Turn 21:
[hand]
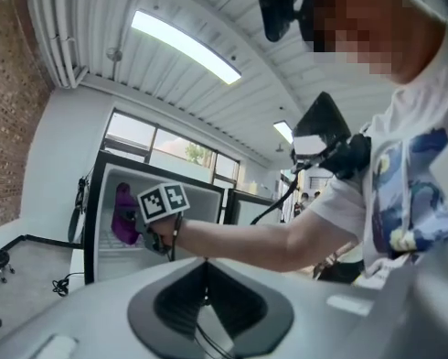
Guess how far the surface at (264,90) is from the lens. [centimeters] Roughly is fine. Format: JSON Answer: {"result_cm": 180}
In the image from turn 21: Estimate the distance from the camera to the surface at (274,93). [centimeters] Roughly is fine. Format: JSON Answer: {"result_cm": 182}
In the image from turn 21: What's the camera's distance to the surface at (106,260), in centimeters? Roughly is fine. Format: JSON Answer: {"result_cm": 32}
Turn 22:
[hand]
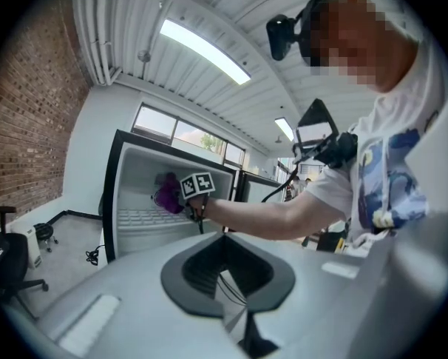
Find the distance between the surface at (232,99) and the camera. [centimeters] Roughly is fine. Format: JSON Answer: {"result_cm": 193}
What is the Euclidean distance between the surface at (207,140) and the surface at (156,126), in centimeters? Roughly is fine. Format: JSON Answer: {"result_cm": 138}
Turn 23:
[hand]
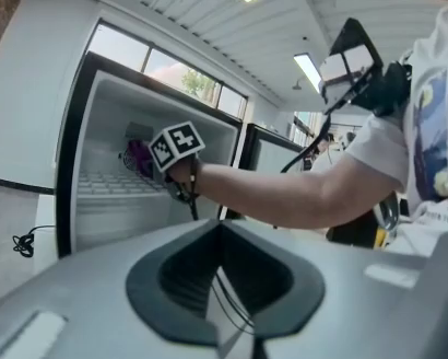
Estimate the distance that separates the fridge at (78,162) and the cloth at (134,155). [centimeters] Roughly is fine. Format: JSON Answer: {"result_cm": 23}
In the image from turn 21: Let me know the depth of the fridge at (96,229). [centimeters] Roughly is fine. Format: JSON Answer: {"result_cm": 18}
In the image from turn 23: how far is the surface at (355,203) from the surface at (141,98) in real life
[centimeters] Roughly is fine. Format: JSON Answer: {"result_cm": 38}
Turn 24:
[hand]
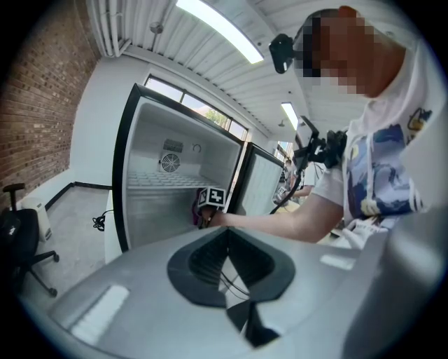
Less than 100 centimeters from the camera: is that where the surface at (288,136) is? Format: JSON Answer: {"result": false}
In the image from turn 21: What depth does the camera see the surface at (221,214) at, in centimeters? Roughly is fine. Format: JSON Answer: {"result_cm": 46}
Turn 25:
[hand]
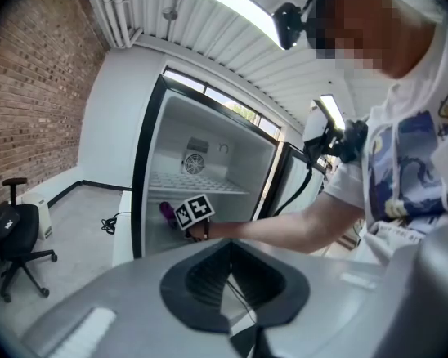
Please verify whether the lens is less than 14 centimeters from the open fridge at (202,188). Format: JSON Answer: {"result": false}
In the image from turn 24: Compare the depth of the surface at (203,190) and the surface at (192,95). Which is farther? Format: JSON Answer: {"result": "surface at (192,95)"}
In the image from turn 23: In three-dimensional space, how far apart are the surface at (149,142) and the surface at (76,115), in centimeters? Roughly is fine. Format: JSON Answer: {"result_cm": 29}
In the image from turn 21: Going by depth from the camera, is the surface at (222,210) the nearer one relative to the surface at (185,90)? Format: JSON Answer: {"result": true}
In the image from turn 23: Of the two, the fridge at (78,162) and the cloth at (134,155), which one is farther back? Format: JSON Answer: {"result": "cloth"}
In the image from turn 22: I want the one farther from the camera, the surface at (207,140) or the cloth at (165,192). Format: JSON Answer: {"result": "surface at (207,140)"}
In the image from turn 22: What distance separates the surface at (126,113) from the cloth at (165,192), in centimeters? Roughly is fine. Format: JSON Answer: {"result_cm": 238}
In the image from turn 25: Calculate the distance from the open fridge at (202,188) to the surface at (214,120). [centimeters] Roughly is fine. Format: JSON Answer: {"result_cm": 18}
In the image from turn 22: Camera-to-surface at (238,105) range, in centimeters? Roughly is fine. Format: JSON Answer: {"result_cm": 206}
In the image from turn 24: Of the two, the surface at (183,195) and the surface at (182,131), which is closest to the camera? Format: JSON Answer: {"result": "surface at (182,131)"}
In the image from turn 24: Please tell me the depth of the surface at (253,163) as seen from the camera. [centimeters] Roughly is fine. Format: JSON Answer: {"result_cm": 40}
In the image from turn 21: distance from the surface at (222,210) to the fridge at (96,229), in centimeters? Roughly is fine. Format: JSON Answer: {"result_cm": 36}
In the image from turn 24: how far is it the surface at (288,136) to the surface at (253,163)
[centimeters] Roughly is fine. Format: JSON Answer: {"result_cm": 403}
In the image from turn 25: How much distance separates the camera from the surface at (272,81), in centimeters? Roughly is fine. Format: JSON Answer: {"result_cm": 193}
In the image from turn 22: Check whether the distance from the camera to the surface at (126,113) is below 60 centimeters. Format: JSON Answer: {"result": false}
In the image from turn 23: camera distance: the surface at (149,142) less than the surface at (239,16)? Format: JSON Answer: {"result": true}
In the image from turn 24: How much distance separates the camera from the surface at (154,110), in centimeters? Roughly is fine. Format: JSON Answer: {"result_cm": 18}
